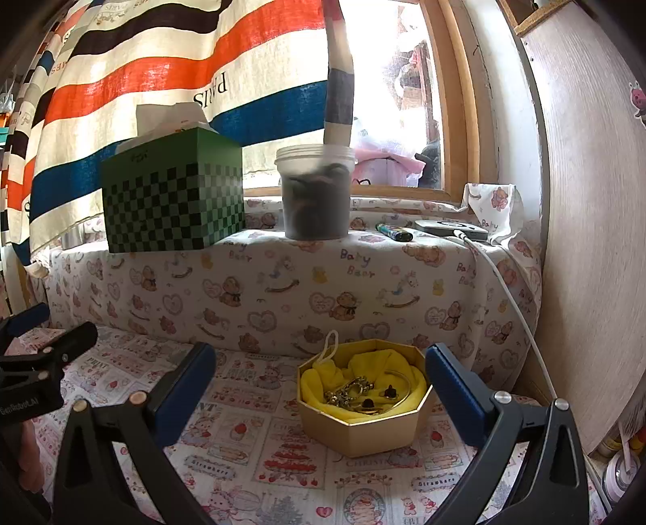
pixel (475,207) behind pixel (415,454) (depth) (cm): 16.5
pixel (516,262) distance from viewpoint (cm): 22.1
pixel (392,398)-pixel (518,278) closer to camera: pixel (392,398)
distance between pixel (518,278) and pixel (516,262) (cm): 2.9
